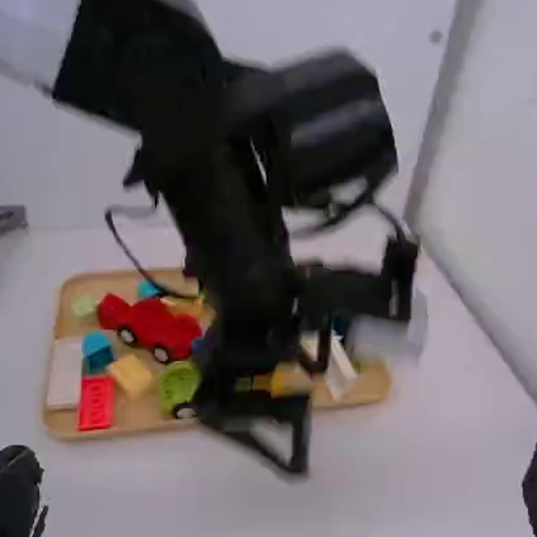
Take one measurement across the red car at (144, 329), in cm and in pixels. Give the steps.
True size: about 6.1 cm
Edges: (136, 346), (160, 301)
Size in the image = sqrt((160 - 136)^2 + (346 - 301)^2) = 51 px
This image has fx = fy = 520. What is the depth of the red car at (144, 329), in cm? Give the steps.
Distance = focal length * true size / size in the image = 520 * 6.1 / 51 = 62.2 cm
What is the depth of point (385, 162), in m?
0.257
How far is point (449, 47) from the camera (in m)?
0.760
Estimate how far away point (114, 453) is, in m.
0.500
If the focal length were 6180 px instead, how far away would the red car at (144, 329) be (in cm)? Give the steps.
Distance = focal length * true size / size in the image = 6180 * 6.1 / 51 = 739.2 cm
